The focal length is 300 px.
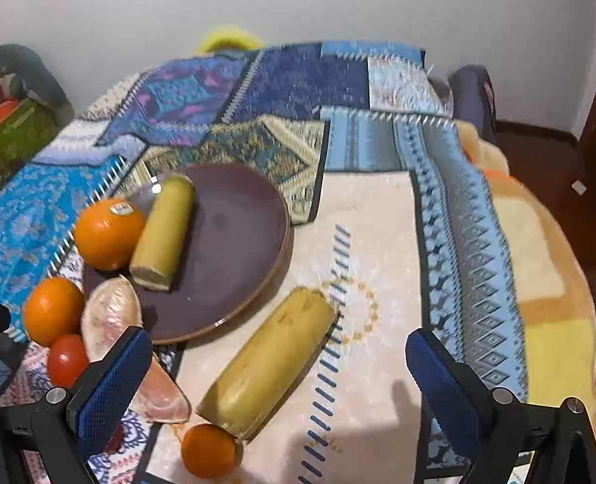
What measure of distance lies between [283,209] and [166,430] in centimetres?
18.7

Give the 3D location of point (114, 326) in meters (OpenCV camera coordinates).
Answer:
(-0.120, 0.056, 0.169)

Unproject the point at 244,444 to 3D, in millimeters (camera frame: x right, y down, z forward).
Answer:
(-30, 123, 153)

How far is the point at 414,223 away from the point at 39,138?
1667 mm

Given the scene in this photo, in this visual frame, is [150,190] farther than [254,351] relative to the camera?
Yes

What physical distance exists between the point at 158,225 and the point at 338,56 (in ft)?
1.36

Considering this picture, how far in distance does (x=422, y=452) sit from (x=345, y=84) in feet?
1.49

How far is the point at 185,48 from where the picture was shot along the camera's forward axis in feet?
3.46

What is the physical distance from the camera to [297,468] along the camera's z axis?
0.14 metres

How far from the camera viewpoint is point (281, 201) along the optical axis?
0.25 m

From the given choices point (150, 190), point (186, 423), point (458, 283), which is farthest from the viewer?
point (150, 190)

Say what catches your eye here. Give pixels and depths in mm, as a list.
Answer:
- patchwork quilt [385,266]: 229 mm

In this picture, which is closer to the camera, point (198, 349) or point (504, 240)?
point (198, 349)

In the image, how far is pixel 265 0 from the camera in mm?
926

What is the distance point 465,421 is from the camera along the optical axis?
6.2cm

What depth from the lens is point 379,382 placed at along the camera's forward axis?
177 mm

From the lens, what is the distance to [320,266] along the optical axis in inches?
9.24

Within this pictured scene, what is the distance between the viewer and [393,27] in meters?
1.01
